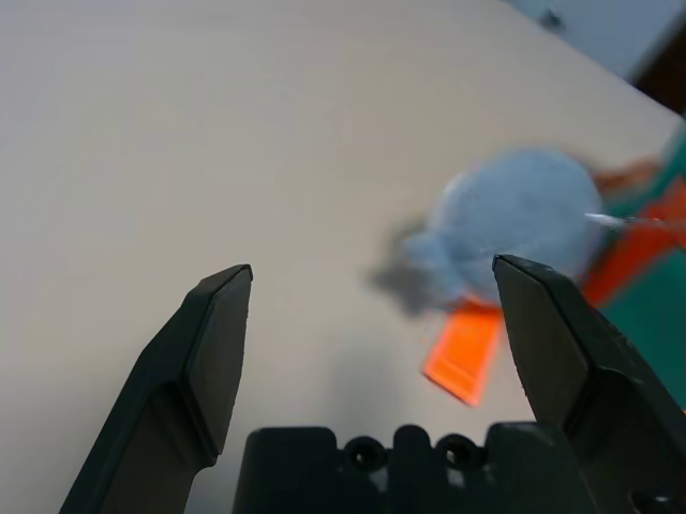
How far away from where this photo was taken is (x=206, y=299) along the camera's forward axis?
0.097 meters

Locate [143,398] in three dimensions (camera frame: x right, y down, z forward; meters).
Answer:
(-0.035, 0.025, 0.073)

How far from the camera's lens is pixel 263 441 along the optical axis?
0.065 m

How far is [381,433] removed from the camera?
18.5 centimetres

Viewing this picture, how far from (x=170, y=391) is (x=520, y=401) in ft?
0.648

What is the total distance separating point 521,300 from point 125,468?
0.090 metres

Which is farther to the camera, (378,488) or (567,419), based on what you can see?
(567,419)

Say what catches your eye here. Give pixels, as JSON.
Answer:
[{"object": "fuzzy grey plush toy", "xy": [513, 230]}]

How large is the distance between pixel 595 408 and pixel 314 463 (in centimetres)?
5.2

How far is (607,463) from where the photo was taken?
2.88 inches

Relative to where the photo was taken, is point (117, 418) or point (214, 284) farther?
point (214, 284)

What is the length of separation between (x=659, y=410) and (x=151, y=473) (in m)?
0.082

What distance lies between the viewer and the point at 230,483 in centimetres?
15.3

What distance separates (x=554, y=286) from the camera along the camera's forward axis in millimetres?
94

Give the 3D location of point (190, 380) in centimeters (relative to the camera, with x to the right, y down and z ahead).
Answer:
(-2.8, 2.3, 7.8)

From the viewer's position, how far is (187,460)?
0.082 metres

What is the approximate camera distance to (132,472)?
0.218 feet
